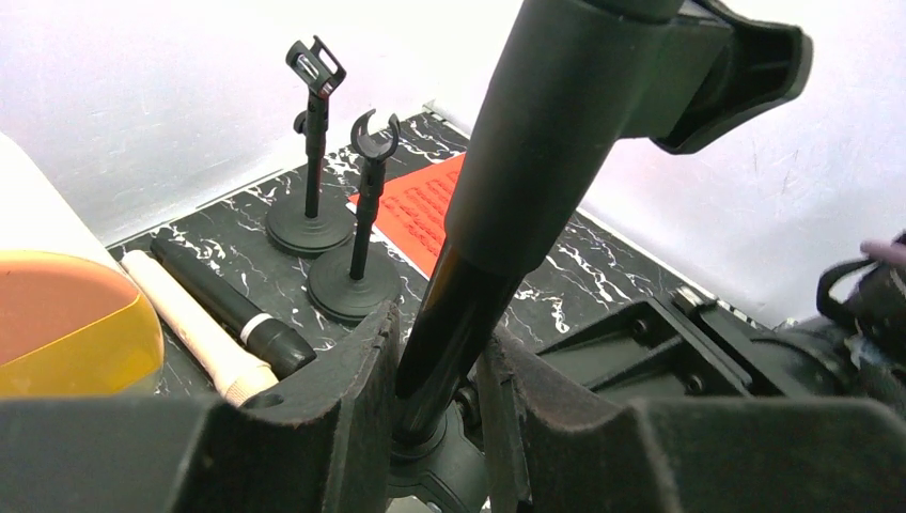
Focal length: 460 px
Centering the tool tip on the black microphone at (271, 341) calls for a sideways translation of 16.3cm to the left.
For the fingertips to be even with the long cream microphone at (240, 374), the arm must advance 10.1cm.
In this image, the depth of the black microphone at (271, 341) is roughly 44.2cm.
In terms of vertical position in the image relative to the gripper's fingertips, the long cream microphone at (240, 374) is further down.
